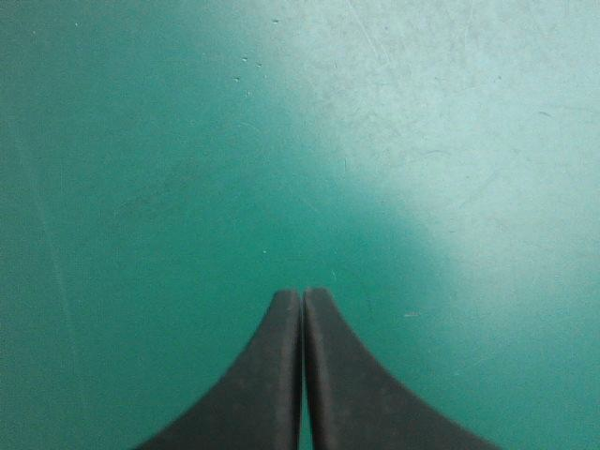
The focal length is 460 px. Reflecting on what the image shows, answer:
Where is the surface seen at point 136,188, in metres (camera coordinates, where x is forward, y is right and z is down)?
(0.303, -0.104, -0.009)

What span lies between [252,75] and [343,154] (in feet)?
0.247

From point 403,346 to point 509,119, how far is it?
0.143 m

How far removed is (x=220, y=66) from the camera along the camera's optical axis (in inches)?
11.49

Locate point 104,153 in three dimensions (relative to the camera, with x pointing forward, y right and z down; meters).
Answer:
(0.306, -0.126, -0.032)

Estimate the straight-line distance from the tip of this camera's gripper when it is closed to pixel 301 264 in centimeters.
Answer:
16.4

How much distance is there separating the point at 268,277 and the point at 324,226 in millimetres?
47

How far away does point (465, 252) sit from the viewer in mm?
267

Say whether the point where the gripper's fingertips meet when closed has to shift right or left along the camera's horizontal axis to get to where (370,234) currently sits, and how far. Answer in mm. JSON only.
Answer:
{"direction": "right", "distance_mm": 43}

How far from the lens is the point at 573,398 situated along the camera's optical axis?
0.257 m

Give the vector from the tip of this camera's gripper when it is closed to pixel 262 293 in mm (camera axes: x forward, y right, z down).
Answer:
(168, -23, 26)

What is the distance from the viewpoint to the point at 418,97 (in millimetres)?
271

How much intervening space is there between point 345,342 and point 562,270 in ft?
0.714

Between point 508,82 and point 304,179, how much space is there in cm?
12.8

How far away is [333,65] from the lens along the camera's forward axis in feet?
0.916

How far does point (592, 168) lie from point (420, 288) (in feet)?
0.371

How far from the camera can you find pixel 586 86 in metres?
0.255

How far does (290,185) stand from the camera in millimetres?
285

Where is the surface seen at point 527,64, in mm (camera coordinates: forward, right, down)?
(260, 128, -77)

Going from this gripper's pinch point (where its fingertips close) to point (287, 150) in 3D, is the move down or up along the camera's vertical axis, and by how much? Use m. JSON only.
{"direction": "up", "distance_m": 0.063}

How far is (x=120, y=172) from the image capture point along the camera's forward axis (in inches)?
12.00

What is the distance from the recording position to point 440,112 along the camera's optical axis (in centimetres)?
26.9
